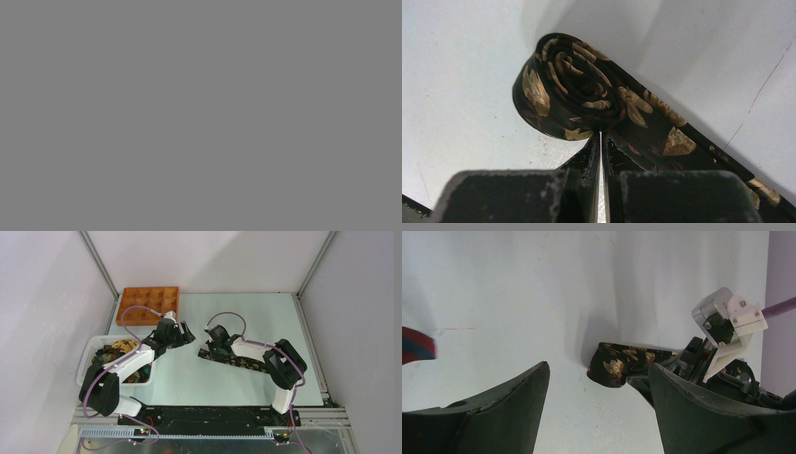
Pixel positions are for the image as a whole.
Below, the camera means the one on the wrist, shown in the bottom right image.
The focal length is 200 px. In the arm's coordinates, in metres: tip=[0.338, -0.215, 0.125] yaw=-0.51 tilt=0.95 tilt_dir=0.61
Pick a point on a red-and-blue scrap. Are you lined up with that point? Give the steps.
Red-and-blue scrap: at (416, 349)
Where the gripper would land if it went straight down: (548, 352)
Error right in the image ≈ -0.116 m
Error up in the image ≈ 0.013 m
Image right, in the arm's axes = (cos(yaw), sin(yaw)) = (cos(-0.51), sin(-0.51)) = (0.873, -0.488)
Image up, in the arm's axes = (-sin(yaw), cos(yaw)) = (0.488, 0.873)
Move = error right * image right + error up * image up = -0.116 * (0.873, -0.488) + 0.013 * (0.488, 0.873) = (-0.095, 0.068) m
Target = tip + move = (0.338, -0.215) + (-0.095, 0.068) = (0.243, -0.147) m
Length of the move = sqrt((-0.095)^2 + 0.068^2) = 0.117 m
Lined up (within 0.02 m)? 0.117 >= 0.02, so no
